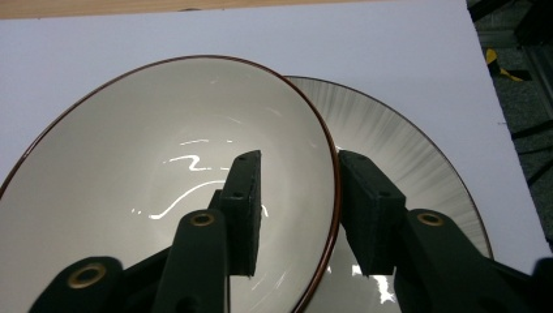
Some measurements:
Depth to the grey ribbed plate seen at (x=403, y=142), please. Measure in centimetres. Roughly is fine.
14cm

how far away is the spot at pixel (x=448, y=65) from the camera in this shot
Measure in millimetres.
188mm

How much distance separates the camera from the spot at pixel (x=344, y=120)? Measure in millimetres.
158mm

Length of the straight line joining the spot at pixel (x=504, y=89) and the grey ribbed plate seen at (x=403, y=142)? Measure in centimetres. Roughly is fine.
107cm

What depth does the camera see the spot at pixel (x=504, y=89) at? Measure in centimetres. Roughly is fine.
93cm

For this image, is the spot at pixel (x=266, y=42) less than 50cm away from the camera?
yes

